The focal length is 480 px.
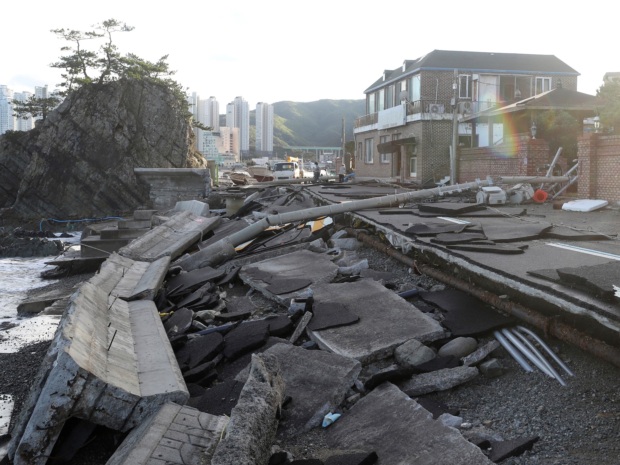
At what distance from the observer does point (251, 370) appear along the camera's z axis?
11.2ft

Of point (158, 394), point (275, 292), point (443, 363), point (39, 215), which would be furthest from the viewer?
point (39, 215)

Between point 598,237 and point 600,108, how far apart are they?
13570 millimetres

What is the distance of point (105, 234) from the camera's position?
1553 cm

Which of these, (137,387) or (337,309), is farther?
(337,309)

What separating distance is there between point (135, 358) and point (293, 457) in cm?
178

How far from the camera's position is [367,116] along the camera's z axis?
121 feet

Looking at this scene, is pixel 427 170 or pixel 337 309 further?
pixel 427 170

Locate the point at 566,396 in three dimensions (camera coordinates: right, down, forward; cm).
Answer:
(193, 124, 362)

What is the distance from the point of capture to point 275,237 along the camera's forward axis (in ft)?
34.9

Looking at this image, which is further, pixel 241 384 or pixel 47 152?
pixel 47 152

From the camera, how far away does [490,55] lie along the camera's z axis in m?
32.0

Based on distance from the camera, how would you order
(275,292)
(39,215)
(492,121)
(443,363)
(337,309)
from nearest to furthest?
(443,363), (337,309), (275,292), (492,121), (39,215)

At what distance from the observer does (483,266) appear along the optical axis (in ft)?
17.2

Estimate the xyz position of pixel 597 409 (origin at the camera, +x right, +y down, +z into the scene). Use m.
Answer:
(2.03, 1.25, 3.39)

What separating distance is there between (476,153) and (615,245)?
14.6 meters

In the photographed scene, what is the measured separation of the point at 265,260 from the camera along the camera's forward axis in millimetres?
8630

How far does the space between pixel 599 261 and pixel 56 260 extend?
44.3 feet

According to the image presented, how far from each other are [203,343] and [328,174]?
51845 mm

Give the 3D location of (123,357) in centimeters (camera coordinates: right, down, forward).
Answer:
(-153, 103, 395)

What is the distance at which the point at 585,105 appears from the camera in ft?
64.6

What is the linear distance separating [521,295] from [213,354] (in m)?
3.03

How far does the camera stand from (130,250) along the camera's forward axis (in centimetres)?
954
